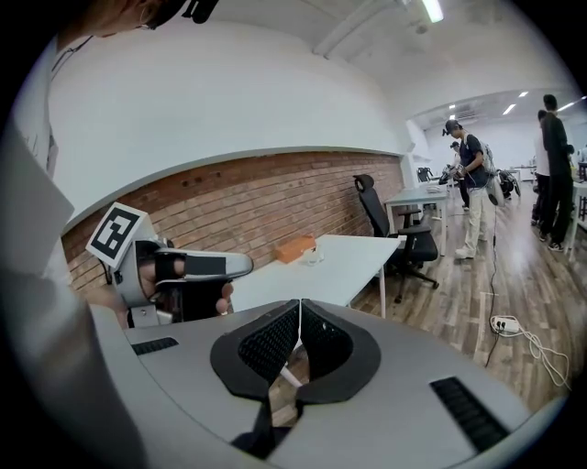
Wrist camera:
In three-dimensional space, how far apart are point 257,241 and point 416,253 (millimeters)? Around 1228 mm.
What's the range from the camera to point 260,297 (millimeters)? The depth is 553 mm.
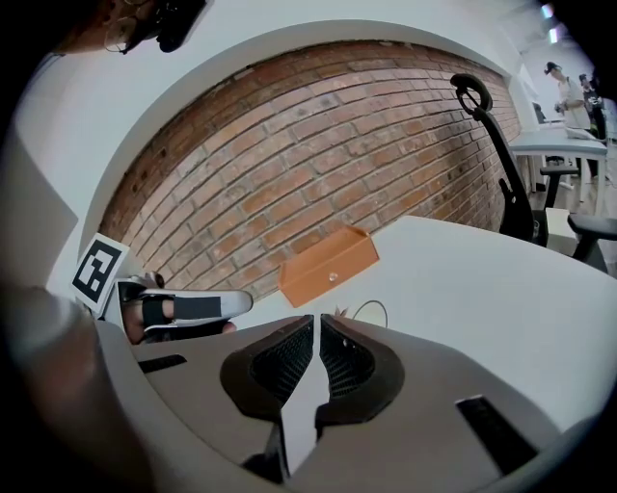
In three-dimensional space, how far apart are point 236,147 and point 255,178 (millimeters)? Around 115 mm.
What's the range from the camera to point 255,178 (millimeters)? The depth is 385 mm.
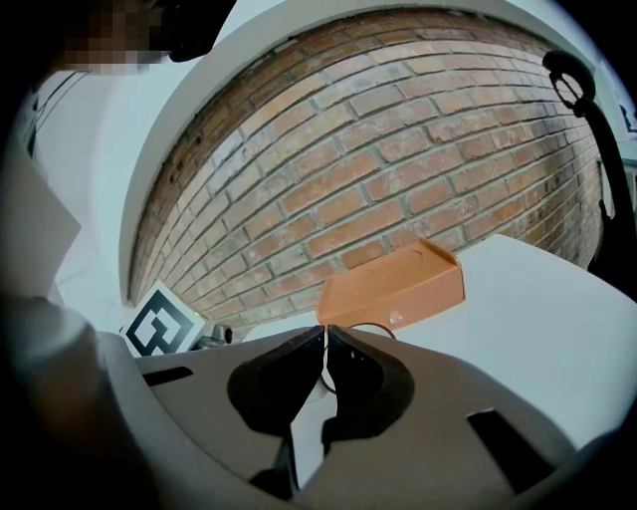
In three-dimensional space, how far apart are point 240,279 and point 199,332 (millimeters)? Around 390 mm.
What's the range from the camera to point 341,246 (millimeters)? The depth is 345 mm.
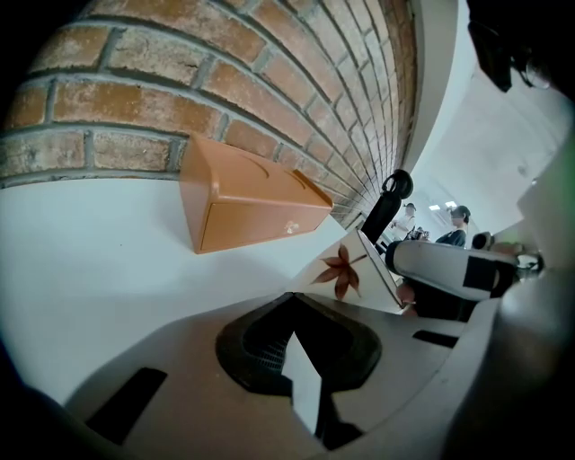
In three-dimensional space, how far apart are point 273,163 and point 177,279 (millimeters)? Around 258 mm.
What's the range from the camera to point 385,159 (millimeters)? The depth is 710 mm.
